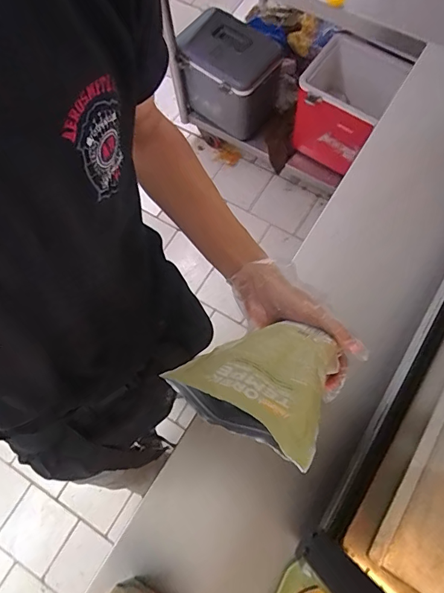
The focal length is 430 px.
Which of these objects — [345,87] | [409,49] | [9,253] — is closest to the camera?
[9,253]

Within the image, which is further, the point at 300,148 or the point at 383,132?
the point at 300,148

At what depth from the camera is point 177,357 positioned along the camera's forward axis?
21.60 inches

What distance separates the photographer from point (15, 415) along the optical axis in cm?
39.2

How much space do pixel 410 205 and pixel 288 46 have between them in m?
1.077

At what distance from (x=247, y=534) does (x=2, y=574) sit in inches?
40.96

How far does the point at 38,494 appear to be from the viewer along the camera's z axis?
1.444m

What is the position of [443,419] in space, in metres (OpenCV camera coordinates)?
(0.270, 0.150, 0.524)

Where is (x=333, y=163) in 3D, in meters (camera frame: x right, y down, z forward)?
(0.394, -0.469, 1.523)

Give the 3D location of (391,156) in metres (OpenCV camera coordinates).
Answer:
(0.420, -0.345, 1.063)

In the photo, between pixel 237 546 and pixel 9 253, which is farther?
pixel 237 546

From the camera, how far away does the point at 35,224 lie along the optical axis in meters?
0.255

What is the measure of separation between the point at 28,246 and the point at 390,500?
1.556 ft

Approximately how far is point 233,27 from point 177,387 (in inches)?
60.09

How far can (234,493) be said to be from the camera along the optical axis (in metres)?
0.813

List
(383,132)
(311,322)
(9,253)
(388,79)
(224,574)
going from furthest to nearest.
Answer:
(388,79), (383,132), (224,574), (311,322), (9,253)

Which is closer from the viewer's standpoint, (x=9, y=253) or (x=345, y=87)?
(x=9, y=253)

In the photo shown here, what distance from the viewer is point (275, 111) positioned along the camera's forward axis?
66.43 inches

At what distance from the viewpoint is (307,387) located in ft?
1.206

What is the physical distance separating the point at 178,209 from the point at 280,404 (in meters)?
0.281

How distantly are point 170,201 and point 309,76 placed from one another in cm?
111.9

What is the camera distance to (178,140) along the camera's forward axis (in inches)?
20.15

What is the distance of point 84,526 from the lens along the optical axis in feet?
4.579
